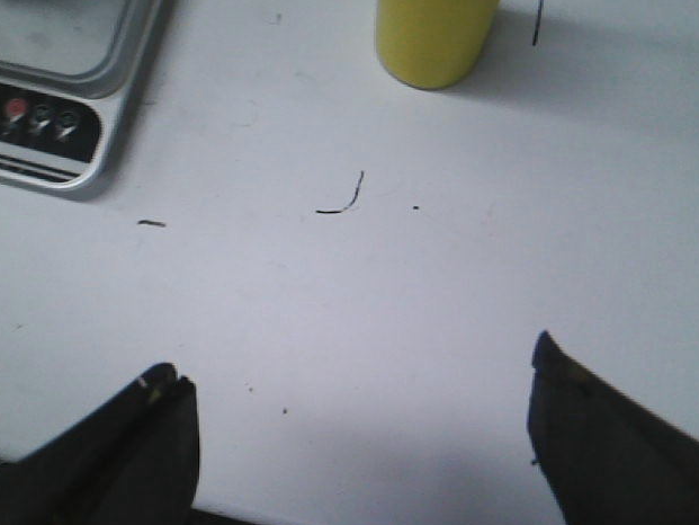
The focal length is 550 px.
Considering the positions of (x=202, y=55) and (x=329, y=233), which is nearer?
(x=329, y=233)

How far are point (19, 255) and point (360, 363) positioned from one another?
0.637 feet

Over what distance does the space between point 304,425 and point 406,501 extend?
0.062m

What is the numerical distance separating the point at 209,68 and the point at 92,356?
0.578 ft

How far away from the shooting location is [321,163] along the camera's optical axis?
318mm

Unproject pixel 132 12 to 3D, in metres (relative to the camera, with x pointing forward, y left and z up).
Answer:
(0.297, 0.117, 0.134)

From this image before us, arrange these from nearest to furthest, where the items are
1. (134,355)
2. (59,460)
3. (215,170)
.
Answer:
(59,460) < (134,355) < (215,170)

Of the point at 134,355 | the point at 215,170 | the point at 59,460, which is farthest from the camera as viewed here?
the point at 215,170

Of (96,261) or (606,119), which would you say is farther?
(606,119)

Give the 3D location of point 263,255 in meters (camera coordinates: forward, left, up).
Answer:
(0.306, 0.047, 0.004)

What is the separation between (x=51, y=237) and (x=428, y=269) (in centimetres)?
20.8

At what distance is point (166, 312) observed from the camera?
29.8 centimetres

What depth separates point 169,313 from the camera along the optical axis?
29.8 centimetres

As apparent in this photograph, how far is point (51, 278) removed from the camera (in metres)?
0.301

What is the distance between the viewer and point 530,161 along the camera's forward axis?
0.319 metres

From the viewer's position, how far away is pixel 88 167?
29.4 centimetres

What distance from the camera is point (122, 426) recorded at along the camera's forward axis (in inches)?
3.43

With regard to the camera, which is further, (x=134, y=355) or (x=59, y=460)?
(x=134, y=355)

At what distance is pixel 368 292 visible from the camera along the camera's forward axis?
302 mm

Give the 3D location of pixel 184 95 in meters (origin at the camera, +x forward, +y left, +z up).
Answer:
(0.325, 0.097, 0.098)

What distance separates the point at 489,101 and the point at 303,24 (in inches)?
4.82

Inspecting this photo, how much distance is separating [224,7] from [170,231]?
14.4 centimetres

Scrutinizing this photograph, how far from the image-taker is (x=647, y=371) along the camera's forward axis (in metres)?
0.294
